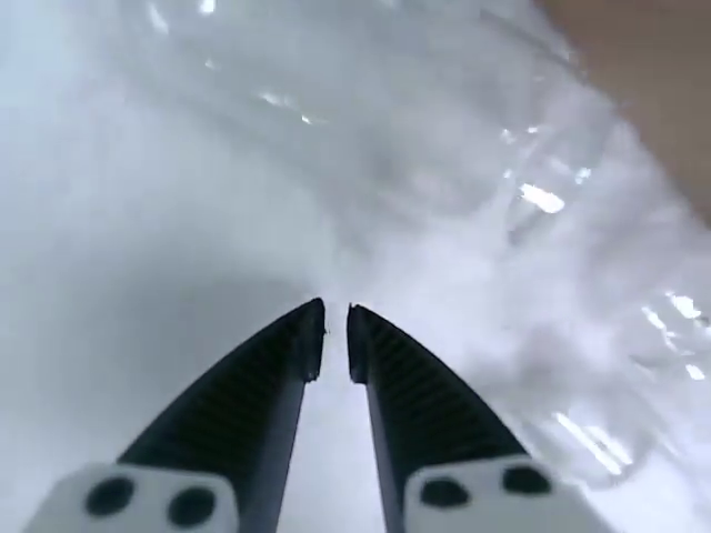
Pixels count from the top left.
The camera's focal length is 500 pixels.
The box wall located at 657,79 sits 0.13 m from the camera.
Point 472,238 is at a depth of 0.14 m.
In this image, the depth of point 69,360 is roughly 0.14 m.
